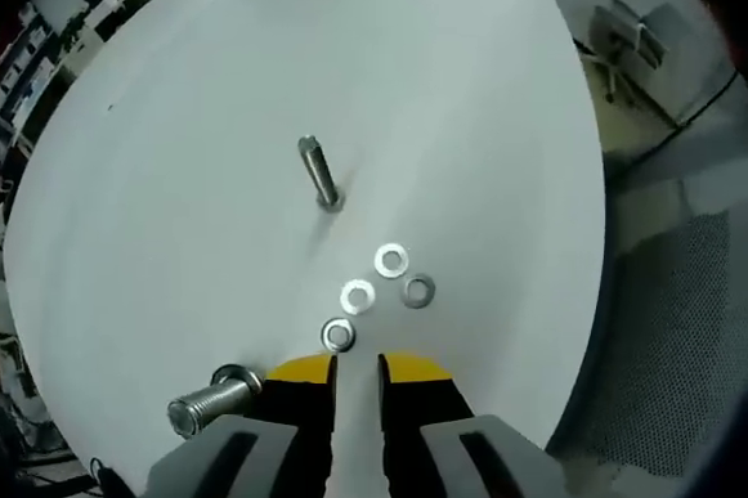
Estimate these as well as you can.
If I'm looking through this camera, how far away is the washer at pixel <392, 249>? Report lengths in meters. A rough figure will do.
0.16
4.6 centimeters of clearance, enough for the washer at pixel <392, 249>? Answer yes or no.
Yes
